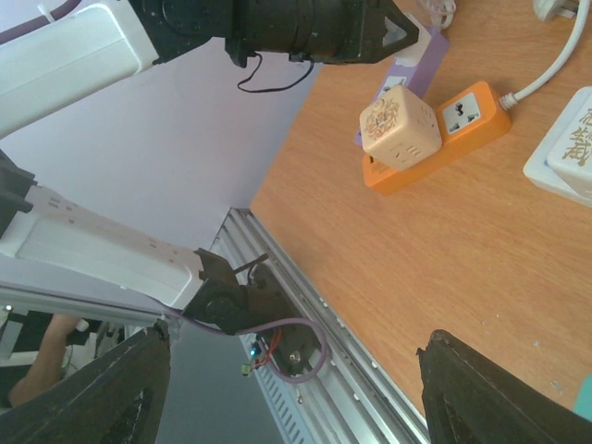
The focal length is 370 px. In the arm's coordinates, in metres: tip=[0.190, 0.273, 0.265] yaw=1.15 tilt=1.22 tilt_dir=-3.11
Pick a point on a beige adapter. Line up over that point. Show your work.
Beige adapter: at (401, 136)
Going straight down, the gripper lands at: (586, 401)
Offset right in the picture ≈ -0.052 m
Offset up in the picture ≈ 0.222 m
Picture right, in the arm's axes = (cos(yaw), sin(yaw)) = (cos(1.15), sin(1.15)) = (0.408, 0.913)
Picture up, in the arm's axes = (-sin(yaw), cos(yaw)) = (-0.913, 0.408)
Move = offset right * picture right + offset up * picture up = -0.052 * (0.408, 0.913) + 0.222 * (-0.913, 0.408) = (-0.224, 0.043) m
New position = tip + move = (0.190, 0.273) + (-0.224, 0.043) = (-0.034, 0.316) m
Length of the move = sqrt((-0.224)^2 + 0.043^2) = 0.228 m
Lined up before moving (within 0.02 m)? 0.228 >= 0.02, so no
